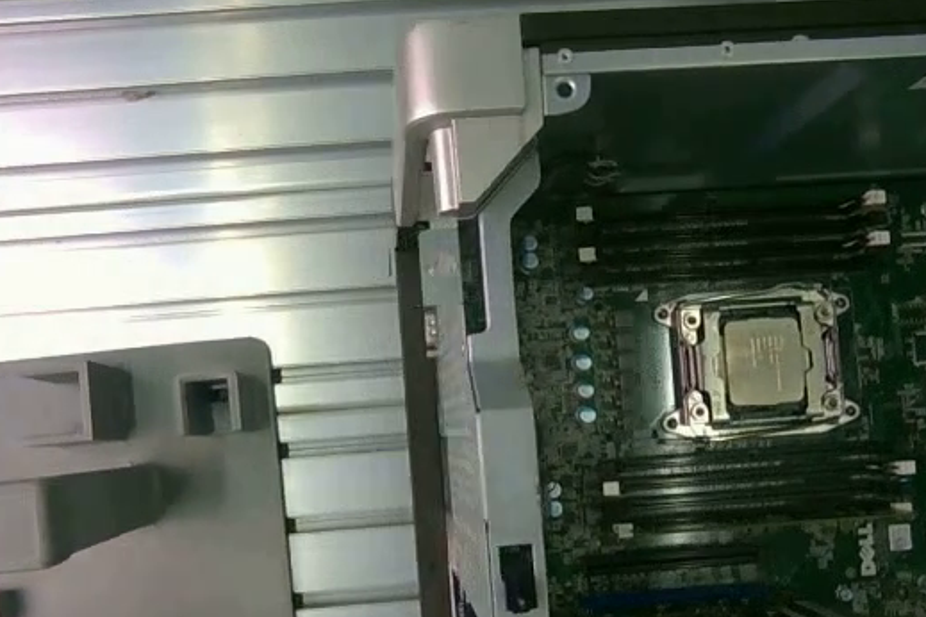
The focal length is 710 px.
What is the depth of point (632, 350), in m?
0.35
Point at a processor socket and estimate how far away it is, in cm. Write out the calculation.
Position in the image: (755, 353)
Edge pixels: (675, 371), (838, 355)
Span in the image = √((838 − 675)² + (371 − 355)²) = 164 px
Physical span ≈ 8.5 cm
Distance = focal length × physical span ÷ span in the image = 710 × 8.5 ÷ 164 = 36.8 cm
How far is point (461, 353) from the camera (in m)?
0.23
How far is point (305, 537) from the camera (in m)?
0.37
